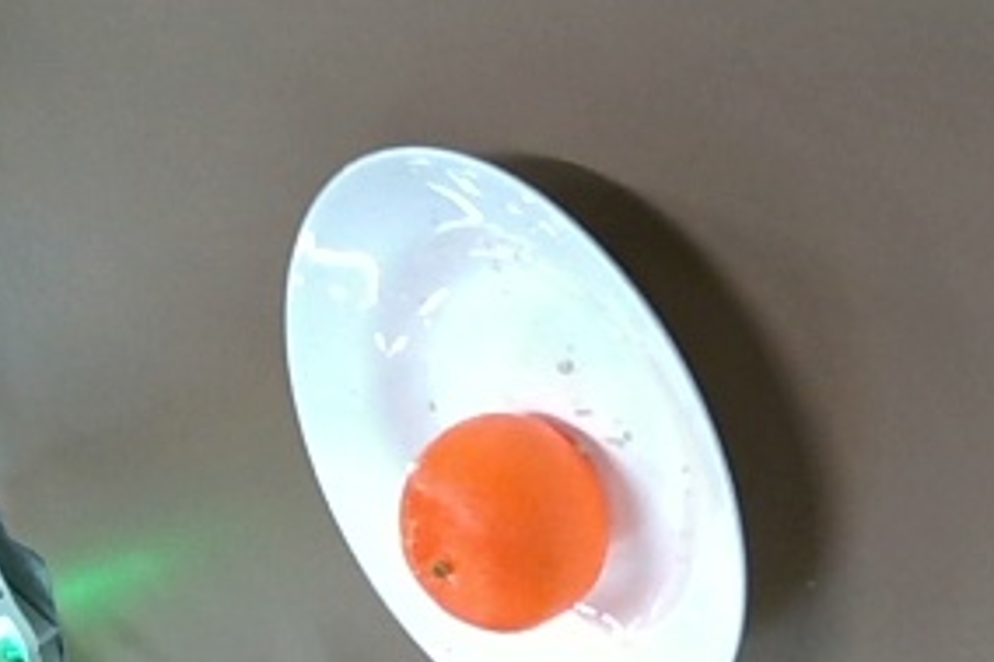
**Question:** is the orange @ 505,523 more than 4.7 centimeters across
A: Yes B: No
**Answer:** A

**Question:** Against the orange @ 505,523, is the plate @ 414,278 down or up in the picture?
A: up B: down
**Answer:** A

